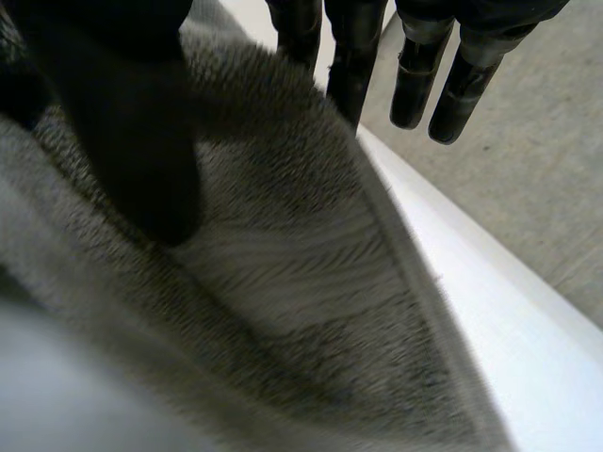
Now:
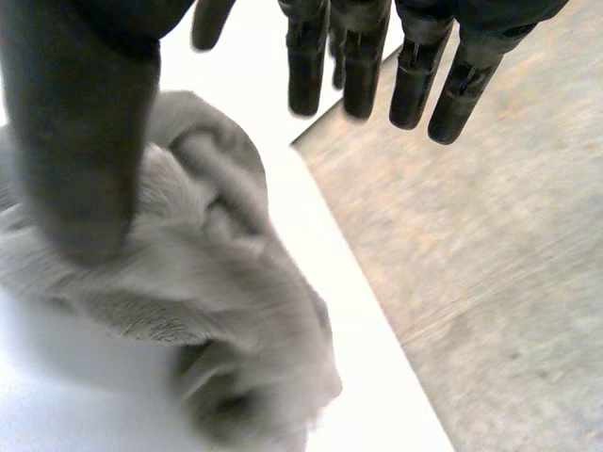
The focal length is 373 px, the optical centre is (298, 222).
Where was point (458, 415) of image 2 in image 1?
out of view
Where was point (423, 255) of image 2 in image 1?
[549, 170]
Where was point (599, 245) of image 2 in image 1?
out of view
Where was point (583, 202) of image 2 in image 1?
out of view
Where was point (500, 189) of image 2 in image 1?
out of view
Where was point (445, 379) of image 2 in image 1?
out of view
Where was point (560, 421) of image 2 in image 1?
out of view
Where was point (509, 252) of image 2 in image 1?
out of view
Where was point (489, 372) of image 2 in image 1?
out of view
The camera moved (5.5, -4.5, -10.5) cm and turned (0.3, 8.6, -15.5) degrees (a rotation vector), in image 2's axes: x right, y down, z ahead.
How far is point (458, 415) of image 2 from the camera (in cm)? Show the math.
In image 1: out of view, so can't triangulate
Depth by eye ≈ 55.8 cm
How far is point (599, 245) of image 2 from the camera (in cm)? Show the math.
In image 1: out of view, so can't triangulate
Depth by eye ≈ 52.6 cm
